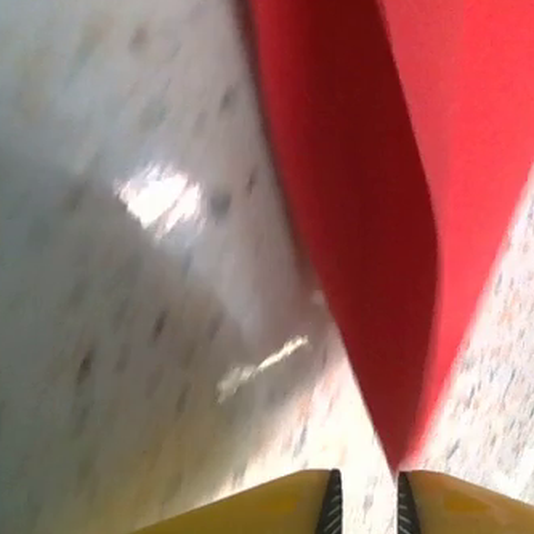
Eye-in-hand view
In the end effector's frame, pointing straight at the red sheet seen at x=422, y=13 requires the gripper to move up.
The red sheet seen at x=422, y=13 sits 68 millimeters from the gripper's fingertips.
